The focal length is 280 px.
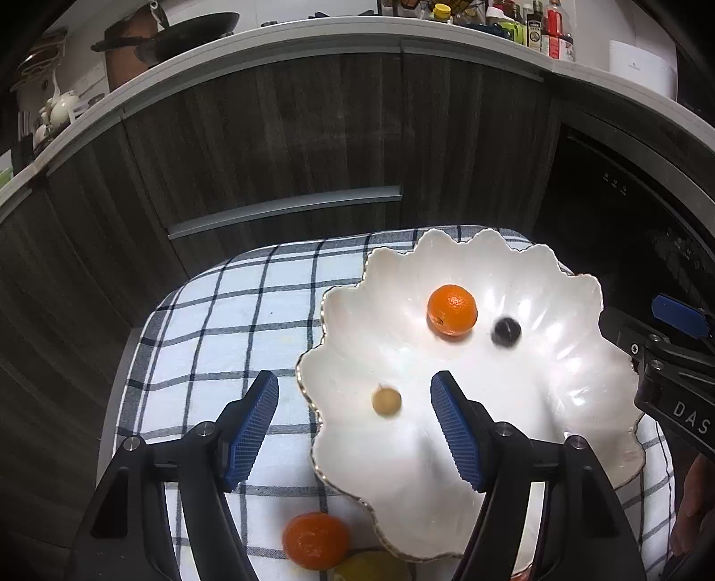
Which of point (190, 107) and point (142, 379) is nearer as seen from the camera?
point (142, 379)

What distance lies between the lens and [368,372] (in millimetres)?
216

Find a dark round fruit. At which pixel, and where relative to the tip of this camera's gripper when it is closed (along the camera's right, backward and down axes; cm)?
[506,332], offset (14.5, -10.1, -0.8)

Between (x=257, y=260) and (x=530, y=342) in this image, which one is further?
(x=257, y=260)

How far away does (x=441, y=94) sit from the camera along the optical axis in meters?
0.417

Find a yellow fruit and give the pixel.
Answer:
(371, 566)

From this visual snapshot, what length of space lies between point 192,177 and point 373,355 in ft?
1.811

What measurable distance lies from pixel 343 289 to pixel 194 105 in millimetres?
507

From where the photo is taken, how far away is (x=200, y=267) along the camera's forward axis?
2.166 ft

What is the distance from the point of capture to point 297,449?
19.0 centimetres

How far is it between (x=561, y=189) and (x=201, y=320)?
785 mm

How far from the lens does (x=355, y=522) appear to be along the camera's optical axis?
0.151 metres

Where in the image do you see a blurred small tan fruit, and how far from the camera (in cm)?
(386, 401), 19.8 cm

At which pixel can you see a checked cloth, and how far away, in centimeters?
[223,322], 27.7 centimeters

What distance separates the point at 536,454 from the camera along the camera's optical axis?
6.1cm

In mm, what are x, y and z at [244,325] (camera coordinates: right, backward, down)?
(-116, -274, 22)

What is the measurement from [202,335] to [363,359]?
18.0 cm

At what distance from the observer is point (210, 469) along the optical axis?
56mm

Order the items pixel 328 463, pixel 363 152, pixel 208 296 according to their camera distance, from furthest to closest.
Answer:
pixel 363 152, pixel 208 296, pixel 328 463

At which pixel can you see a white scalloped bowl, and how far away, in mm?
(558, 380), 199 mm

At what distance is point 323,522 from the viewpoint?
13.1 cm

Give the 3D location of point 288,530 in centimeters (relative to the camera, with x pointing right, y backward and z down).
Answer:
(-4.1, -12.6, 14.3)
